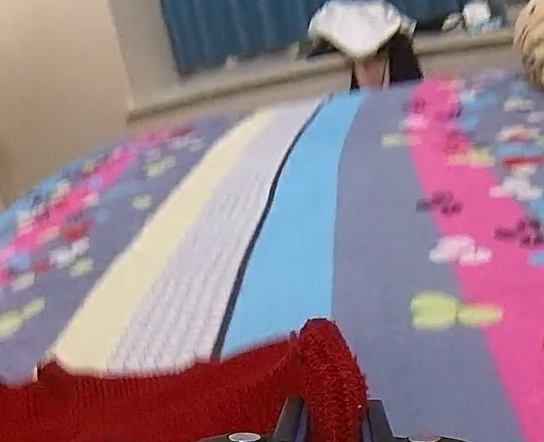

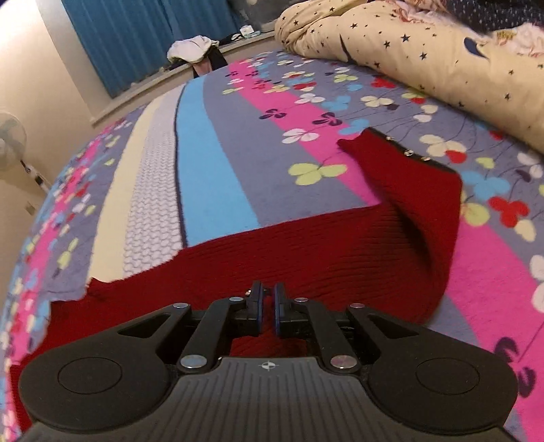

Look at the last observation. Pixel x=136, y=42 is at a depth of 1.539 m.
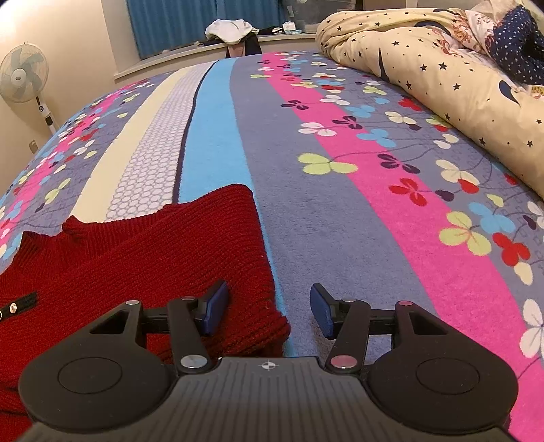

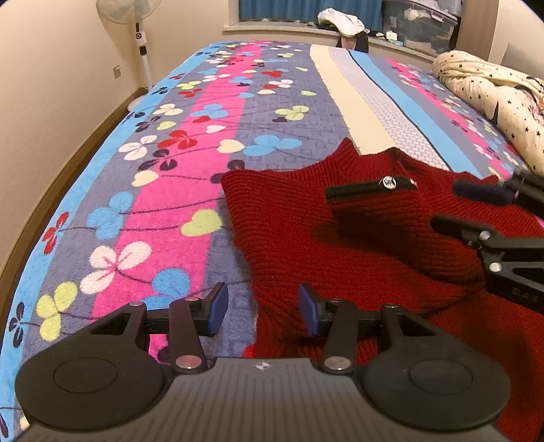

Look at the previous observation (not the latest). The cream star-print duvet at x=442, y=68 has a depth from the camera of 0.387 m.
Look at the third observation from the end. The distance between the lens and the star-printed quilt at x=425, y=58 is 0.364 m.
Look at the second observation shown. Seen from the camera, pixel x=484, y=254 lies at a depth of 0.186 m.
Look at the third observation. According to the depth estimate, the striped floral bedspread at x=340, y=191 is 0.284 m from the camera.
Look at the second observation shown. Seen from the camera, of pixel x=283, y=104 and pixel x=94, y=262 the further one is pixel x=283, y=104.
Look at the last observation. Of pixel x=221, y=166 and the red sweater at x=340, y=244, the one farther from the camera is pixel x=221, y=166.
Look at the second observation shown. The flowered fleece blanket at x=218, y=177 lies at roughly 0.398 m from the camera.
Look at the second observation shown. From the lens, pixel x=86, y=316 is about 0.259 m away.
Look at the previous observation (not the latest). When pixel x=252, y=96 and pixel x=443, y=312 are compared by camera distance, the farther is pixel x=252, y=96.
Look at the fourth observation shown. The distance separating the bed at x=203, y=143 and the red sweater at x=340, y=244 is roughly 0.266 m.
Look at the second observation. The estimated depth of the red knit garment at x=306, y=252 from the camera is 0.237 m.
